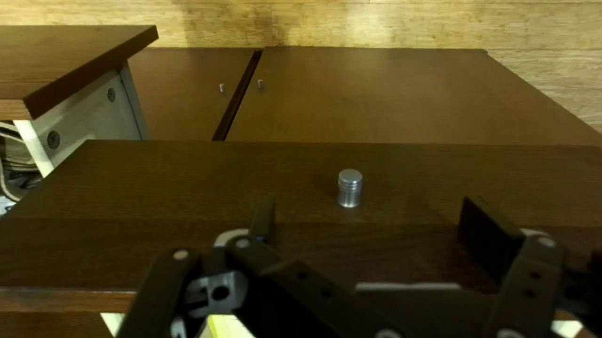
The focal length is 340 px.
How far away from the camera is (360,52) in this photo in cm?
108.9

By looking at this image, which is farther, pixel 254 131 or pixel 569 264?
pixel 254 131

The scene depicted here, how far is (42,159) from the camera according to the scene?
0.274 meters

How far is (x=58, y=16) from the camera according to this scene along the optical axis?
1096mm

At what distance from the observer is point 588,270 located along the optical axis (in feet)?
0.358

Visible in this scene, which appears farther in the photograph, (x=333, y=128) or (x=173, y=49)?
(x=173, y=49)

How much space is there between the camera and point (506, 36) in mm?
1119

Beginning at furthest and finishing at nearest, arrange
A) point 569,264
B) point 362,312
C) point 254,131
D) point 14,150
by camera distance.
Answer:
1. point 254,131
2. point 14,150
3. point 569,264
4. point 362,312

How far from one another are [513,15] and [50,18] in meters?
1.460

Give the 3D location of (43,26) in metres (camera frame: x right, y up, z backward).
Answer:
(-0.304, 0.169, -0.404)

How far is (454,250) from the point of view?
0.158m

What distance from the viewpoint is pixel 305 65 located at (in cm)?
97.5

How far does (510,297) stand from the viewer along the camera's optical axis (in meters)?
0.083

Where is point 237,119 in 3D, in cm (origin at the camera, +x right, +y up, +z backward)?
(-13.1, 10.2, -68.8)

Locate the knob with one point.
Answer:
(350, 187)

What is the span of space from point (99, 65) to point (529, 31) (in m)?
1.266

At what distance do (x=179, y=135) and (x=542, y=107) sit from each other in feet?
2.497

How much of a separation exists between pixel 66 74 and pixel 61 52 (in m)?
0.071
